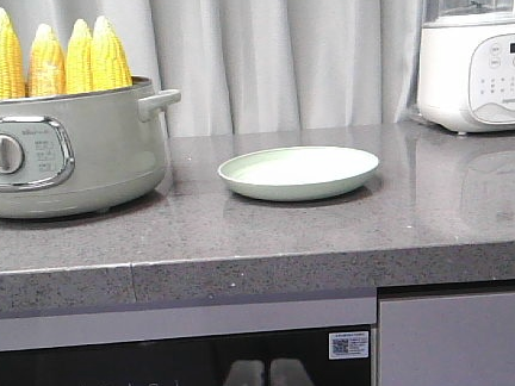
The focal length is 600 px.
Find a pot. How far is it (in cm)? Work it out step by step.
Position in the image: (66, 155)
Opposite edges: (53, 97), (63, 214)
Size in the image = sqrt((63 - 53)^2 + (214 - 97)^2) = 117 px
True size: about 12.3 cm
Distance = focal length * true size / size in the image = 600 * 12.3 / 117 = 63.1 cm
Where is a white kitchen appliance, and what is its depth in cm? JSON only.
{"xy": [491, 51], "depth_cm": 88.3}
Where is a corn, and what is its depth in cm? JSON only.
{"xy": [1, 61], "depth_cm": 72.0}
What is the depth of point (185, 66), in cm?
110.5
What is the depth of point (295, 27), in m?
1.08
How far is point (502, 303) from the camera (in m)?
0.57
